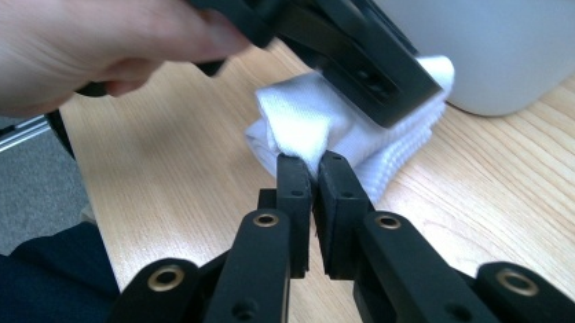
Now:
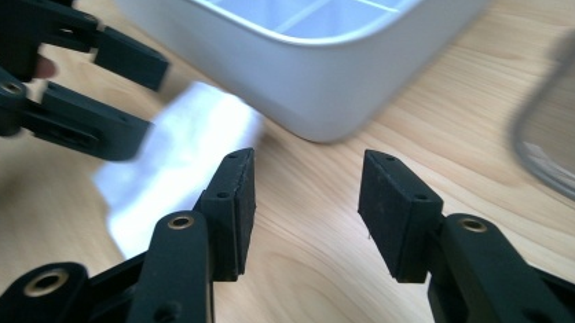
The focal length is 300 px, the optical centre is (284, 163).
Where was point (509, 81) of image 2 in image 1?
out of view
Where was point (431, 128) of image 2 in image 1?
out of view
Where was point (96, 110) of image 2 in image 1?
moved
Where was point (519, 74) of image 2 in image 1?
out of view
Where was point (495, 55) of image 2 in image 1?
out of view
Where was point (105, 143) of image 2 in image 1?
moved
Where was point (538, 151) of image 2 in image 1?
out of view
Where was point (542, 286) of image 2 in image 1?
on the gripper
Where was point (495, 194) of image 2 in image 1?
out of view
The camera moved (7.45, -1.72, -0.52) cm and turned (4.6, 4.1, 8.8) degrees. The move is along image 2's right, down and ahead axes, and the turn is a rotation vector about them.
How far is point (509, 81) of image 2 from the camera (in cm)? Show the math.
Same point in image 1: out of view, so can't triangulate
Estimated depth ≈ 20.2 cm
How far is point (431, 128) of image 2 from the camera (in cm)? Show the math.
Same point in image 1: out of view, so can't triangulate
Estimated depth ≈ 19.0 cm
